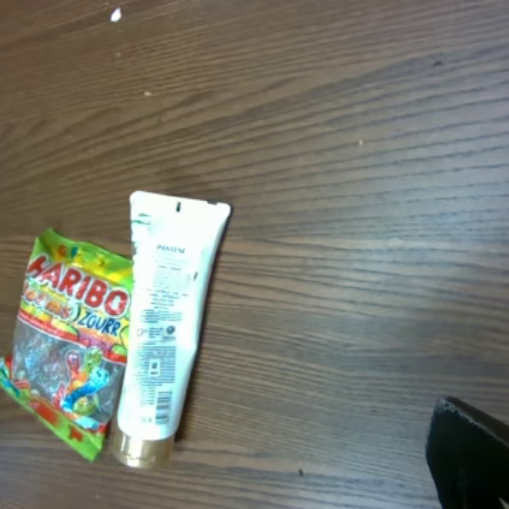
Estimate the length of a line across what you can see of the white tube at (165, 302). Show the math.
Real size ≈ 21.0 cm
Edges: (141, 466), (181, 198)
Size in the image = √((181 - 141)² + (466 - 198)²) = 271 px
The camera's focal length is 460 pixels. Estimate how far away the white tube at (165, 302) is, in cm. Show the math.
Distance = focal length × real size / size in the image = 460 × 21.0 / 271 = 35.6 cm
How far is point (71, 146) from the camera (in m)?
0.449
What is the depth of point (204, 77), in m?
0.377
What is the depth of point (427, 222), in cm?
29.7
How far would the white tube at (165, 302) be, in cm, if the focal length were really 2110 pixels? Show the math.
Distance = focal length × real size / size in the image = 2110 × 21.0 / 271 = 163.5 cm
